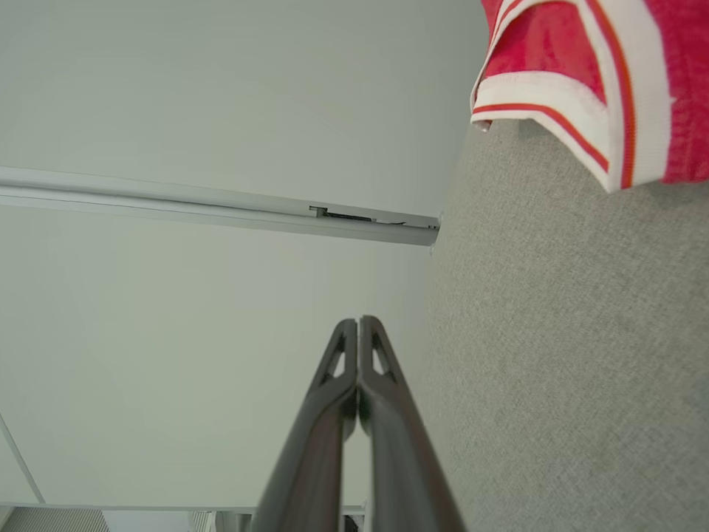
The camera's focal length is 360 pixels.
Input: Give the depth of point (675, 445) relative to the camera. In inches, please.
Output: 5.1 inches
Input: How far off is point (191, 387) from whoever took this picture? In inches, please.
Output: 33.3 inches
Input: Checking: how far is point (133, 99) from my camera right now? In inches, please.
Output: 23.2 inches
